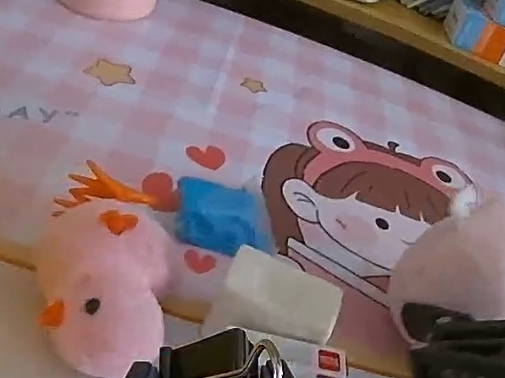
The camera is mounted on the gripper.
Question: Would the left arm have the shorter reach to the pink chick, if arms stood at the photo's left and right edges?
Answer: yes

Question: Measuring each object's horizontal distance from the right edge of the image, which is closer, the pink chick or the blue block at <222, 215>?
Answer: the blue block

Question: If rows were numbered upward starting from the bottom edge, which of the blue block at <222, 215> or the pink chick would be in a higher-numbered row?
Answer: the blue block

